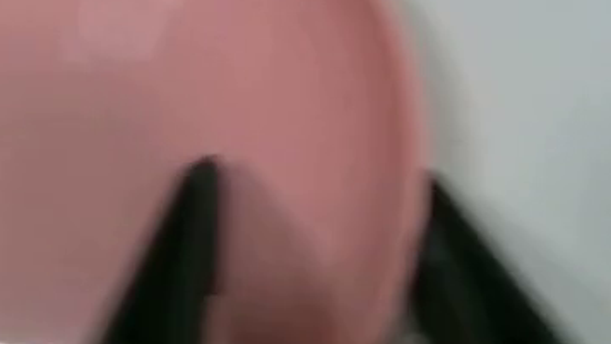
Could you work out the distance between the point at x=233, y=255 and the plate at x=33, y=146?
6cm.
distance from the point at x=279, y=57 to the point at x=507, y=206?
6cm.
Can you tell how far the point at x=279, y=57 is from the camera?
14cm.
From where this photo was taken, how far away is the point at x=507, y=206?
12cm.
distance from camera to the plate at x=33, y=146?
14cm.
